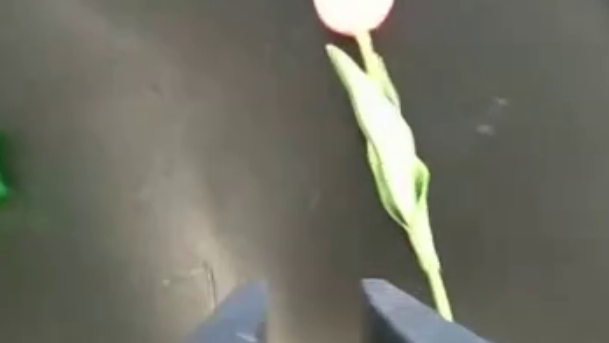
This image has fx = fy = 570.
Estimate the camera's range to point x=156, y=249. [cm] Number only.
27.1
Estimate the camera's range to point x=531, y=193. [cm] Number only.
25.8
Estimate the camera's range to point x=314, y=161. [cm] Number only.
26.9
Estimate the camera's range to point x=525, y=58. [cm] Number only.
26.6
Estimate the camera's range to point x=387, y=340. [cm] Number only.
8.8
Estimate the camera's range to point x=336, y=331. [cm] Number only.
25.8
